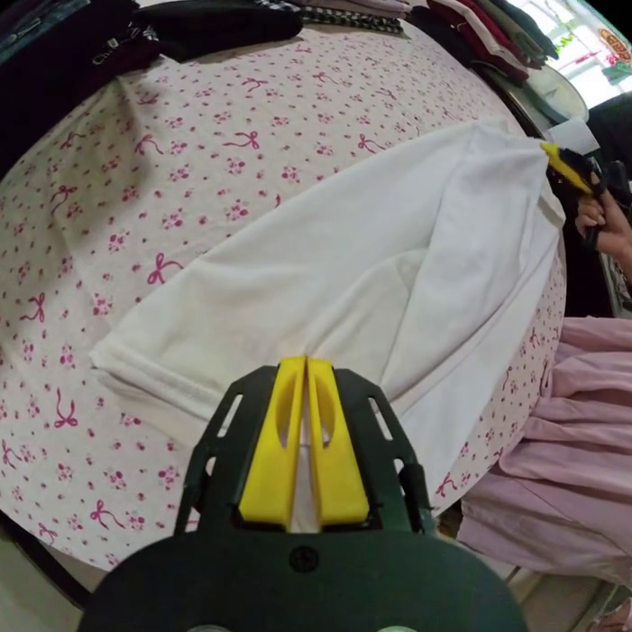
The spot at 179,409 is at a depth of 15.8 cm.
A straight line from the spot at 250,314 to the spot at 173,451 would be 12.2 cm long.
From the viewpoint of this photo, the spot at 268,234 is 19.9 cm away.
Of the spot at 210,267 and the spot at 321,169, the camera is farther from the spot at 321,169.
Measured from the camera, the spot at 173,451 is 15.5 cm away.
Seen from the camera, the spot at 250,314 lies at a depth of 18.5 cm.
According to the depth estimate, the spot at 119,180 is 17.5 cm from the camera.
